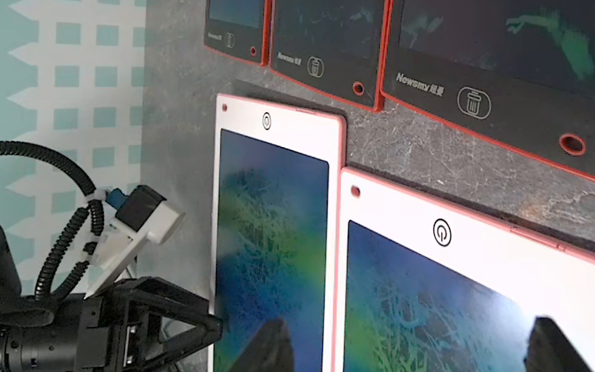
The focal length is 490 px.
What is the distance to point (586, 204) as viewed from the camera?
6.93 inches

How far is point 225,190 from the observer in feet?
1.67

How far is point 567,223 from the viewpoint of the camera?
0.18 metres

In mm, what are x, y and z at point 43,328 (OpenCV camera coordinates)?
(-186, 95, 461)

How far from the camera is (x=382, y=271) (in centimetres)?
29.6

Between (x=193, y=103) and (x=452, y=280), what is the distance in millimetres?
410

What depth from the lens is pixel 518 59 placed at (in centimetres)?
19.0

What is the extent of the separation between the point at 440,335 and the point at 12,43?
0.74 m

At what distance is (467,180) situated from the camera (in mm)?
231

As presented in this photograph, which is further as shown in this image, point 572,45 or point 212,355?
point 212,355

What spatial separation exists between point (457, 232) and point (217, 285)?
348 millimetres

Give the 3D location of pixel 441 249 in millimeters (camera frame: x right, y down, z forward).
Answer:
(74, 30, 250)

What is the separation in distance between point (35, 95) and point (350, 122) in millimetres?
637

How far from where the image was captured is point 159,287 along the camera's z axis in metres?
0.50

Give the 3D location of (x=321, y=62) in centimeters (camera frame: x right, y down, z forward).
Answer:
(1.7, -7.9, 33.1)

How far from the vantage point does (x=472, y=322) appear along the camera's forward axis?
0.24 m

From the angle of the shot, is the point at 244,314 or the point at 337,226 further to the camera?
the point at 244,314

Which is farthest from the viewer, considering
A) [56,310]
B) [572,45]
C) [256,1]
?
[56,310]

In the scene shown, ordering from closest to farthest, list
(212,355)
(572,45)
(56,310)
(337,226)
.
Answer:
1. (572,45)
2. (337,226)
3. (56,310)
4. (212,355)

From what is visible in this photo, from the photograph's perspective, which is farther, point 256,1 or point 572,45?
point 256,1

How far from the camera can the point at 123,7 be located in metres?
0.81

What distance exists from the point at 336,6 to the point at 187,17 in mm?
323

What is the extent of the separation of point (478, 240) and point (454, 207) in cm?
2.0
